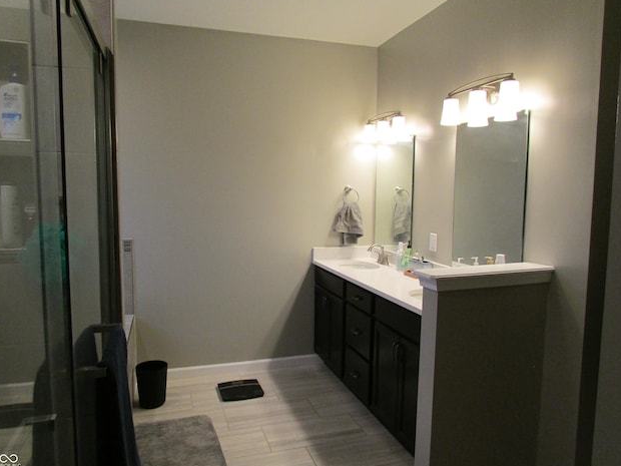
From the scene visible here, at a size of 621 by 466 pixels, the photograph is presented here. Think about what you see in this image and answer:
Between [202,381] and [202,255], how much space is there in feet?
3.17

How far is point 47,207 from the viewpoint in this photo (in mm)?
1190

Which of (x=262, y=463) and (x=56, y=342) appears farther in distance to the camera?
(x=262, y=463)

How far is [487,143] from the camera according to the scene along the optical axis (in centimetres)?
245

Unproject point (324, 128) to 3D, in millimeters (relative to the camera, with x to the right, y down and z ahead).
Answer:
(110, -848, 3624)

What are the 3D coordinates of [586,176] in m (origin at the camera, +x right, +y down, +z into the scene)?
(1.16, -0.24, 1.87)

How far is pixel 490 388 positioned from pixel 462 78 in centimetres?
175

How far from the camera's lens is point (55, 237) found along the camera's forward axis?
1.25 meters

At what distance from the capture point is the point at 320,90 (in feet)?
11.8

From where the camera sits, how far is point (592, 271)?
2.70 feet

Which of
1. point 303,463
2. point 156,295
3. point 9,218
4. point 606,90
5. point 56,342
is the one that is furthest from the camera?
point 156,295

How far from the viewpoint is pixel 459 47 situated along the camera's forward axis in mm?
2673

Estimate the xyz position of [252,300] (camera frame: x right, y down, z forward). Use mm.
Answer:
(-465, 542, 3596)

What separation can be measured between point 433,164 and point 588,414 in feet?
8.35

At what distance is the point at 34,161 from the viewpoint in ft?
3.65

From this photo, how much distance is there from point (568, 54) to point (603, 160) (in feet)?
5.39

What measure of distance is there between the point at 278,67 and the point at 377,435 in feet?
8.89

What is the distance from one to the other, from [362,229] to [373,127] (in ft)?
2.74

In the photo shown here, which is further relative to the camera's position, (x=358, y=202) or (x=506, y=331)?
(x=358, y=202)

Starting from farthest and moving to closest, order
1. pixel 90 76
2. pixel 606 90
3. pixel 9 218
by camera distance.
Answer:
pixel 90 76 → pixel 9 218 → pixel 606 90

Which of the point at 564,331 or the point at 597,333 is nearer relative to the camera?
the point at 597,333

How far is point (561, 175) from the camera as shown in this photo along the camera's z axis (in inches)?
78.6

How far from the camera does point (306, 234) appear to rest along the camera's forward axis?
366 centimetres
